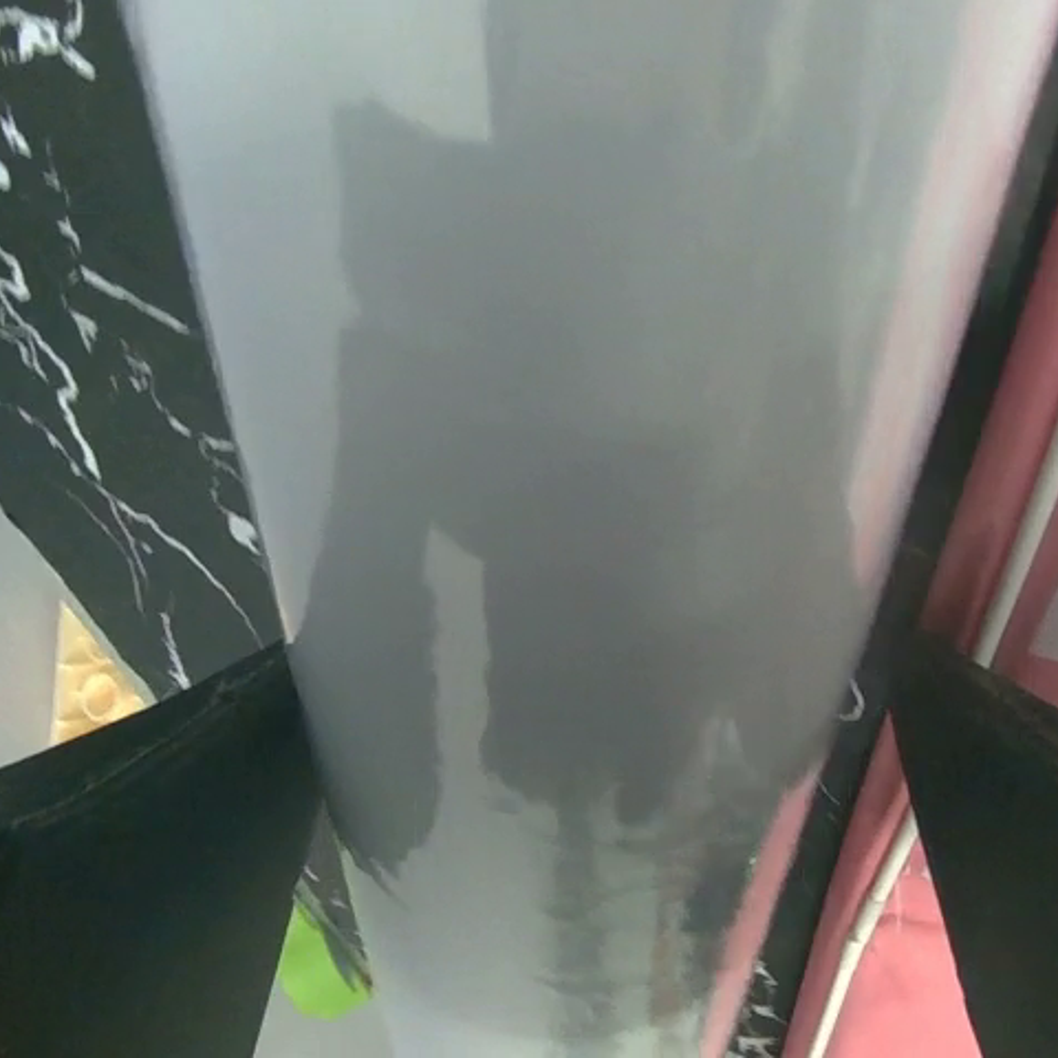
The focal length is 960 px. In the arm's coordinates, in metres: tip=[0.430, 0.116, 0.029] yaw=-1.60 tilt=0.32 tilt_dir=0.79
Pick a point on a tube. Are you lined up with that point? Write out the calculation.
Tube: pixel (589, 230)
Going straight down, the gripper lands at: (614, 651)
Offset right in the picture ≈ 0.010 m, after correcting for the viewing angle (in raw pixels, the point is left of the landing spot)
Offset up in the picture ≈ 0.081 m
Picture right, in the arm's axes = (cos(yaw), sin(yaw)) = (cos(-1.60), sin(-1.60)) = (-0.029, -1.000)
Picture up, in the arm's axes = (-sin(yaw), cos(yaw)) = (1.000, -0.029)
Move = offset right × picture right + offset up × picture up = 0.010 × (-0.029, -1.000) + 0.081 × (1.000, -0.029) = (0.081, -0.012) m
Target = tip + move = (0.430, 0.116) + (0.081, -0.012) = (0.511, 0.104) m
Distance to move = √(0.081² + (-0.012)²) = 0.082 m
Lined up (within 0.02 m)? 0.082 ≥ 0.02, so no
